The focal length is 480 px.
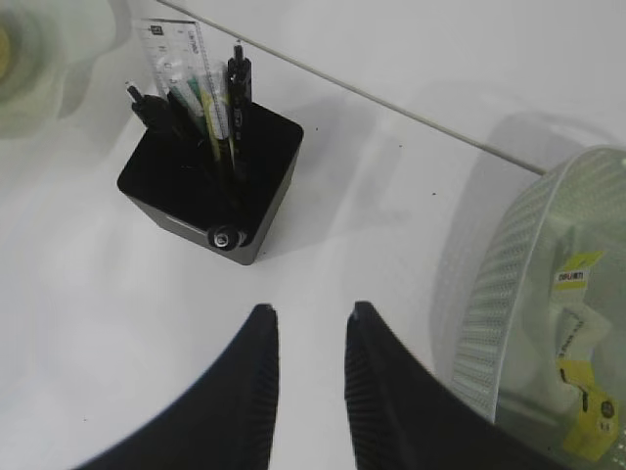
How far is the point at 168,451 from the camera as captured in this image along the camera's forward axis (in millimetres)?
63

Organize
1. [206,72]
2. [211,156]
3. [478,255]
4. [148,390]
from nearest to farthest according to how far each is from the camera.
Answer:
1. [206,72]
2. [211,156]
3. [148,390]
4. [478,255]

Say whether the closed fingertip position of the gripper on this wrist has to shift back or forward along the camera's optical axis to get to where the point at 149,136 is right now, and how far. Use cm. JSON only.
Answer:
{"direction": "forward", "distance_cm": 13.1}

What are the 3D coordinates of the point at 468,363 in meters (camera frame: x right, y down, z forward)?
(0.096, 0.092, 0.301)

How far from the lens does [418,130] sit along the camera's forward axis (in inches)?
14.87

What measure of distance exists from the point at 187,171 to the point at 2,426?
205 millimetres

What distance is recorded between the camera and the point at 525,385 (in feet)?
1.12

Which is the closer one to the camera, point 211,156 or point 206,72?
point 206,72

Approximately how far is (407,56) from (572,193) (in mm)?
163

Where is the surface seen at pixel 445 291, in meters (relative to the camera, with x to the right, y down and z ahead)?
(0.096, 0.055, 0.354)

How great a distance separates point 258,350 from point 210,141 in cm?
20.8

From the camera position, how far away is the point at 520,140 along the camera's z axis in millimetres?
386

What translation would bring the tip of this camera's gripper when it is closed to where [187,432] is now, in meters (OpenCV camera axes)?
(-0.017, 0.005, -0.053)

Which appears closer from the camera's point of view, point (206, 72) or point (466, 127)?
point (206, 72)

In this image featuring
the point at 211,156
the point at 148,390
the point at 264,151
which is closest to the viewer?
the point at 264,151

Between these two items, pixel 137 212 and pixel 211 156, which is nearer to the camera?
pixel 211 156

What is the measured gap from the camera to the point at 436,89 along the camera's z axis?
0.39m

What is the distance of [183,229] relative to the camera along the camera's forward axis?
0.28 metres

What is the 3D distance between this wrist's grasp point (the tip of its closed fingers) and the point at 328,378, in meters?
0.23

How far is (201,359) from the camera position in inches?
12.86

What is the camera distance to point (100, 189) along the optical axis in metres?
0.34

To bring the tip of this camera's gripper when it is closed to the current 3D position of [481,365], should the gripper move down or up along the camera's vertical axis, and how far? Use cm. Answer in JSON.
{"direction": "down", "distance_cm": 6.1}

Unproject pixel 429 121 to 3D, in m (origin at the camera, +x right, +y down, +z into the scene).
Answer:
(0.091, -0.074, 0.381)

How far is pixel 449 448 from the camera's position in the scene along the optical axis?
6.3 cm

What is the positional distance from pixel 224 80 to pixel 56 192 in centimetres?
17.4

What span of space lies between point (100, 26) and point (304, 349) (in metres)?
0.26

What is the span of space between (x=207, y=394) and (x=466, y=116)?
0.35m
